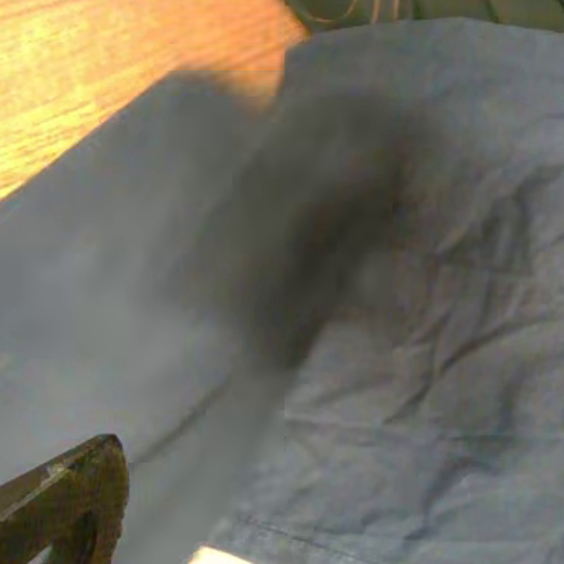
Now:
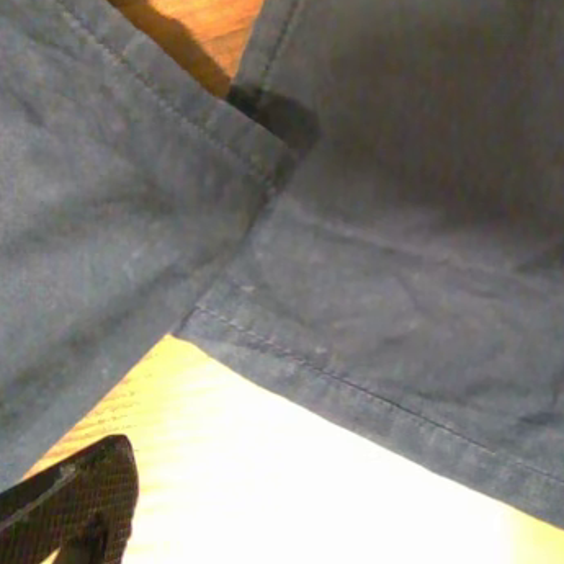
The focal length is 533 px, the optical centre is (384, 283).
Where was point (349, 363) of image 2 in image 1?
[270, 513]
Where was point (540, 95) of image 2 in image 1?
[378, 305]
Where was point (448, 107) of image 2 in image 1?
[321, 319]
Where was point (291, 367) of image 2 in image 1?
[226, 524]
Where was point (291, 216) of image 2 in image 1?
[220, 407]
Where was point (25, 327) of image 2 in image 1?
hidden
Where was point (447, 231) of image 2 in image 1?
[330, 402]
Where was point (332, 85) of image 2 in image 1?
[242, 315]
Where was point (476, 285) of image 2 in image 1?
[356, 438]
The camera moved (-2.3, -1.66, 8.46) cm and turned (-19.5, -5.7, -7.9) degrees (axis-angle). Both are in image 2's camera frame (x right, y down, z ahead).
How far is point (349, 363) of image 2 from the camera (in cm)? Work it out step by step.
In image 1: (270, 513)
Lens distortion: small
Corrected for the turn = (270, 513) rotated by (19.5, 5.7, 7.9) degrees = (315, 305)
Shift in y = 305 - 363 = -58 px
Pixels from centre = 305 - 283 = 22 px
Depth = (focal length * move down - pixels from centre * move ahead) / shift = (533 * (-1.66) - 22 * 8.46) / (-58) = (-884.78 - 186.12) / (-58) = -1070.9 / (-58) = 18.5 cm
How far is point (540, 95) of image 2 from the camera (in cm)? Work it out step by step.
In image 1: (378, 305)
Lens distortion: small
Corrected for the turn = (378, 305) rotated by (19.5, 5.7, 7.9) degrees = (442, 122)
Shift in x = 442 - 540 = -98 px
Pixels from centre = 442 - 384 = 58 px
Depth = (focal length * move right - pixels from centre * move ahead) / shift = (533 * (-2.3) - 58 * 8.46) / (-98) = (-1225.9 - 490.68) / (-98) = -1716.58 / (-98) = 17.5 cm
